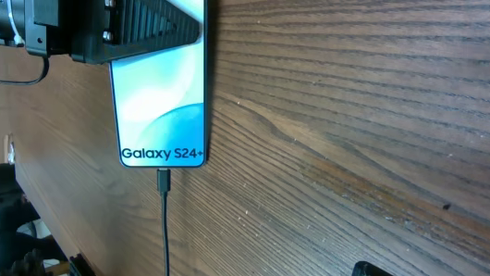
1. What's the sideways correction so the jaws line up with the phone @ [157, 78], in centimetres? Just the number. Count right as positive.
-3.8
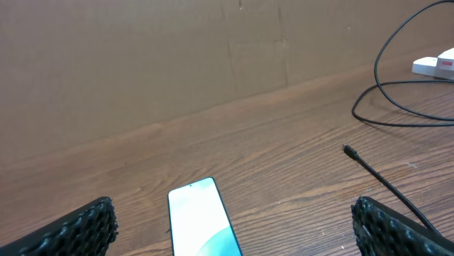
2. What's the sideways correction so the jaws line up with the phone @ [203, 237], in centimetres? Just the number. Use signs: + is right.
-2.8
